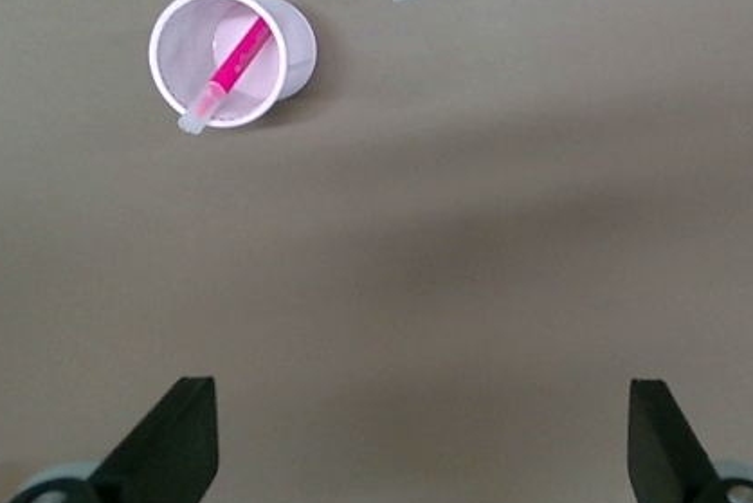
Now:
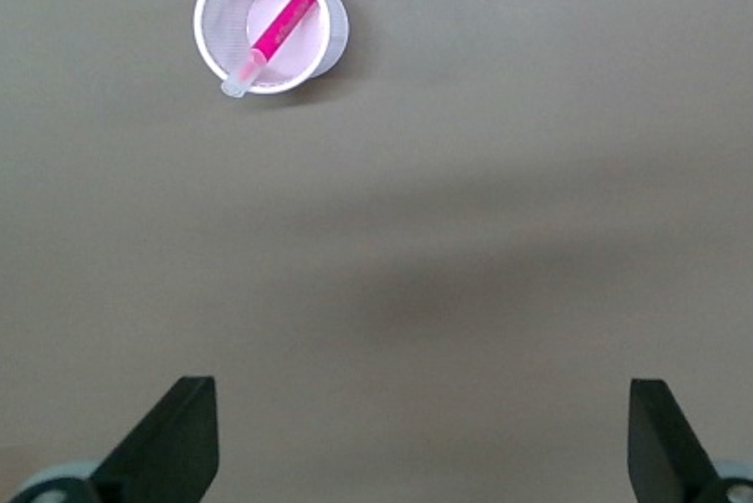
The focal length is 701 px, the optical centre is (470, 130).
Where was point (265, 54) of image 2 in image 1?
[224, 86]
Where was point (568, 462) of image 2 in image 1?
[553, 474]
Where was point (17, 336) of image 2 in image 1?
[6, 357]
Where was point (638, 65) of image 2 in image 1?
[615, 79]
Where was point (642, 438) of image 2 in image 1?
on the gripper
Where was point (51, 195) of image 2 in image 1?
[30, 221]
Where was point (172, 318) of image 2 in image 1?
[155, 338]
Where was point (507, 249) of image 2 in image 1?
[485, 267]
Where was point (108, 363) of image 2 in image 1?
[96, 382]
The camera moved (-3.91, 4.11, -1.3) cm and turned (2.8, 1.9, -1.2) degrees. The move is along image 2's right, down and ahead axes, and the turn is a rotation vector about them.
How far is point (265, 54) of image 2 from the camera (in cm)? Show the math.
Same point in image 1: (224, 86)
Lens distortion: small
With the camera's turn undone = (224, 86) rotated by (-2.8, -1.9, 1.2) degrees = (199, 115)
Disparity in x = 199 - 265 = -66 px
Pixels from centre = 199 - 470 = -271 px
Depth = (focal length * move right - pixels from centre * move ahead) / disparity = (701 * (-3.91) - (-271) * (-1.3)) / (-66) = (-2740.91 - 352.3) / (-66) = -3093.21 / (-66) = 46.9 cm
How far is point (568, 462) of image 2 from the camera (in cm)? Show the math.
Same point in image 1: (553, 474)
Lens distortion: small
With the camera's turn undone = (553, 474) rotated by (-2.8, -1.9, 1.2) degrees = (524, 518)
Disparity in y = 518 - 462 = 56 px
Pixels from centre = 518 - 130 = 388 px
Depth = (focal length * move down - pixels from centre * move ahead) / disparity = (701 * 4.11 - 388 * (-1.3)) / 56 = (2881.11 - (-504.4)) / 56 = 3385.51 / 56 = 60.5 cm
